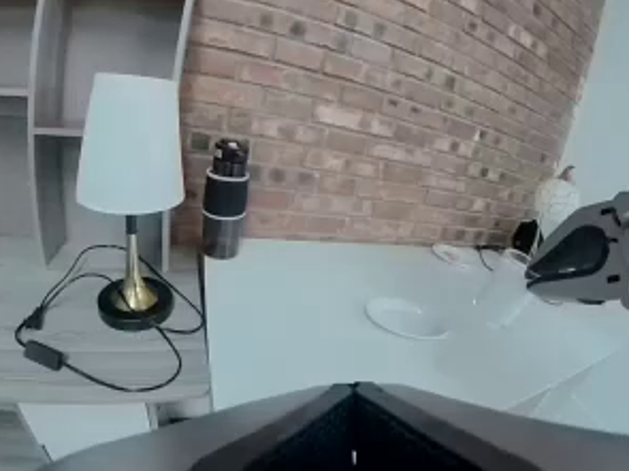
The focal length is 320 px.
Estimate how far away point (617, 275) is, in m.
0.23
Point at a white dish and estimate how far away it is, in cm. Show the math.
Location: (393, 314)
Edge pixels: (368, 306), (447, 333)
Apparent size = √((447 - 368)² + (333 - 306)²) = 83 px
True size ≈ 16.9 cm
Distance from the camera = focal length × true size / apparent size = 320 × 16.9 / 83 = 65.2 cm
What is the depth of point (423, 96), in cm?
84.3
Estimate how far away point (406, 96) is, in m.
0.82
